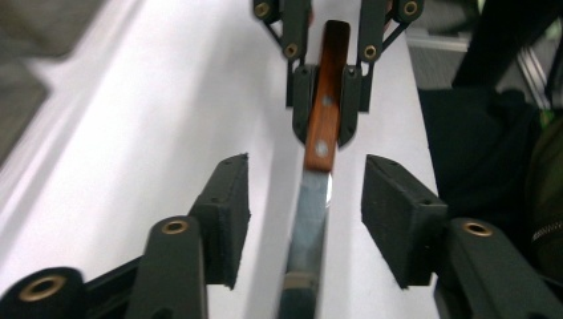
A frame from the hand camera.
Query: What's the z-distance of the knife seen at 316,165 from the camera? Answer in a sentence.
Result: Relative to the camera, the knife seen at 316,165 sits at a depth of 119 millimetres.
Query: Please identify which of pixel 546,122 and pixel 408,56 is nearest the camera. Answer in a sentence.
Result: Of pixel 546,122 and pixel 408,56, the one in front from the camera's view is pixel 408,56.
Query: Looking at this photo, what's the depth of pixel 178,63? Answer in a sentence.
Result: Judging by eye, pixel 178,63 is 218 millimetres from the camera.
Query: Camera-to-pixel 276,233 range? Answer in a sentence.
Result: The distance from the camera to pixel 276,233 is 159 millimetres.
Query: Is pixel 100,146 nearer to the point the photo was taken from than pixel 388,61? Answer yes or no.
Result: Yes.
